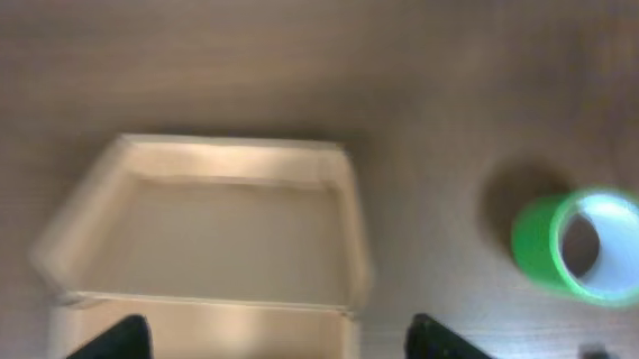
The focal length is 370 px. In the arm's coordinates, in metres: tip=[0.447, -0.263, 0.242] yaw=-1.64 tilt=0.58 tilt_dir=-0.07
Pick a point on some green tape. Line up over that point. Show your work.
Green tape: pixel (610, 286)
Where the gripper would land: (282, 271)
Error right in the image ≈ 0.290 m
Error up in the image ≈ -0.010 m
Image right, in the arm's axes = (cos(yaw), sin(yaw)) = (cos(-1.64), sin(-1.64)) = (-0.069, -0.998)
Image up, in the arm's axes = (-sin(yaw), cos(yaw)) = (0.998, -0.069)
Move = error right * image right + error up * image up = 0.290 * (-0.069, -0.998) + (-0.010) * (0.998, -0.069) = (-0.030, -0.289) m
New position = tip + move = (0.447, -0.263) + (-0.030, -0.289) = (0.417, -0.552) m
Distance to move = sqrt((-0.030)^2 + (-0.289)^2) = 0.291 m
Lined up already (within 0.02 m)? 0.291 >= 0.02, so no
